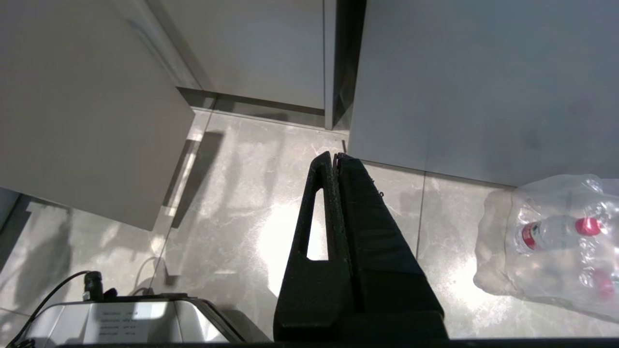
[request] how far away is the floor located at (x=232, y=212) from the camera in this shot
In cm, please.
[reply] 68.0
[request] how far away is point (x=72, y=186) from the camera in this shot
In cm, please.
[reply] 45.1
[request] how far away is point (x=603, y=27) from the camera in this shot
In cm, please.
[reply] 29.2
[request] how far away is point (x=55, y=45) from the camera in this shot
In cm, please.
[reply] 39.5
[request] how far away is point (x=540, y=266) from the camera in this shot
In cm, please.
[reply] 52.4
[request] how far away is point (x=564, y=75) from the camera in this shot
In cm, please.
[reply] 34.9
